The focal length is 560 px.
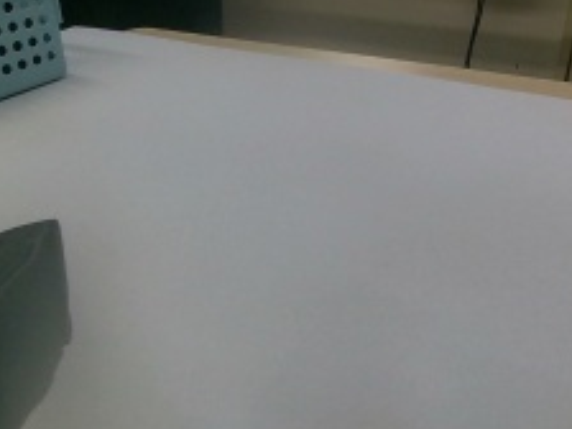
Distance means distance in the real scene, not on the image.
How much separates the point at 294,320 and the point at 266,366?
2.5cm

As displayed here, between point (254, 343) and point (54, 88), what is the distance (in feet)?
1.177

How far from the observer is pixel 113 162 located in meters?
0.347

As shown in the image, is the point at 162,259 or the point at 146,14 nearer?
the point at 162,259

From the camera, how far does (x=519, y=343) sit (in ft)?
0.671

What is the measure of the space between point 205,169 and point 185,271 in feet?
0.323

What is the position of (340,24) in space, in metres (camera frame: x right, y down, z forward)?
(0.157, -0.548, 1.590)

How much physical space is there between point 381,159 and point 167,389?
0.194 meters

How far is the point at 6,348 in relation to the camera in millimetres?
71

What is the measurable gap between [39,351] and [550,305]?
0.199m

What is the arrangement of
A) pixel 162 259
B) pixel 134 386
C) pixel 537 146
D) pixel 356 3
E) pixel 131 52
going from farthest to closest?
pixel 356 3, pixel 131 52, pixel 537 146, pixel 162 259, pixel 134 386

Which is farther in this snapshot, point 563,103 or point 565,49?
point 565,49

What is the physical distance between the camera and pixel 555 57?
53.77 inches

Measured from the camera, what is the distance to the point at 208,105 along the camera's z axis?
42.1cm

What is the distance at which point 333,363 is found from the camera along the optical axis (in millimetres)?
201

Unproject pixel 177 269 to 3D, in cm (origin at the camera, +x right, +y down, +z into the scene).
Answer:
(-4.9, 2.5, 25.2)

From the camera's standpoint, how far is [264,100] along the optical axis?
0.422 metres

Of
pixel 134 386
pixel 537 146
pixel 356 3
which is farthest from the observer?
pixel 356 3

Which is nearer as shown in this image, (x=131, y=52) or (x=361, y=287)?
(x=361, y=287)

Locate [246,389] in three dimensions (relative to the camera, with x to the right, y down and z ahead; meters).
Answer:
(-0.014, 0.060, 0.193)

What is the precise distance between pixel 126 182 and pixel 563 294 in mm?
232

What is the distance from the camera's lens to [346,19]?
5.159ft

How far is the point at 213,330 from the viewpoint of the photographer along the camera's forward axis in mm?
217
